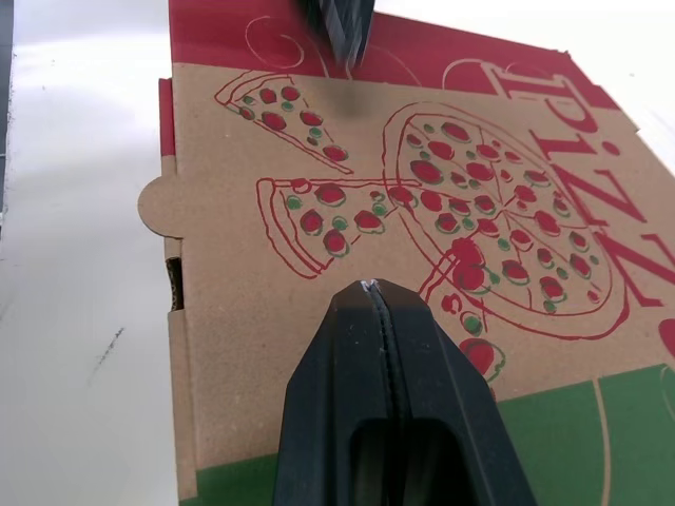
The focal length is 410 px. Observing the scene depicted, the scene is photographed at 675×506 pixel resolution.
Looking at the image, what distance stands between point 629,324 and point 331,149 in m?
0.111

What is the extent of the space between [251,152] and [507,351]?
0.312ft

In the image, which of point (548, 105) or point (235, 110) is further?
point (548, 105)

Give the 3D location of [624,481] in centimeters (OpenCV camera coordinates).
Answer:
(7.1, 5.7, 10.2)

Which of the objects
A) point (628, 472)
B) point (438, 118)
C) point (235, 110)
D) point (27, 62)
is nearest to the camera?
point (628, 472)

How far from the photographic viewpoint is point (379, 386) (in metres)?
0.064

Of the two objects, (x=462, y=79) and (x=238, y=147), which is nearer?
(x=238, y=147)

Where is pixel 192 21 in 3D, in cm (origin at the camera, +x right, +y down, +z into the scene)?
(-5.5, -8.7, 15.4)

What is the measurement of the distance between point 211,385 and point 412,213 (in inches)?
3.10

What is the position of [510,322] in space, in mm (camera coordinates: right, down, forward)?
(50, 20, 119)

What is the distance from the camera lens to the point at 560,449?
0.102 meters

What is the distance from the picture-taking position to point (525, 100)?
18.8 centimetres

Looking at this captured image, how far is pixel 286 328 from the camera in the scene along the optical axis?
98 millimetres

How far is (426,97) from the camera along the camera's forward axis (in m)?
0.168

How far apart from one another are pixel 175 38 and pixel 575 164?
163 mm

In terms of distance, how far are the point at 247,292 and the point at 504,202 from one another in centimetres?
9.7

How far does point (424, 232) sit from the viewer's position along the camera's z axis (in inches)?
5.06

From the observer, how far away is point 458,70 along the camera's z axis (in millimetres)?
186

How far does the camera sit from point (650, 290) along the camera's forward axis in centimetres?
14.1

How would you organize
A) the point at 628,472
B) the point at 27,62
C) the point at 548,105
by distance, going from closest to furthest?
the point at 628,472
the point at 548,105
the point at 27,62

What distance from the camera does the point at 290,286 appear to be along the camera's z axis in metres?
0.105

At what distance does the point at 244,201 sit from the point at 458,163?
0.080m

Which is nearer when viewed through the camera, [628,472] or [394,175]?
[628,472]
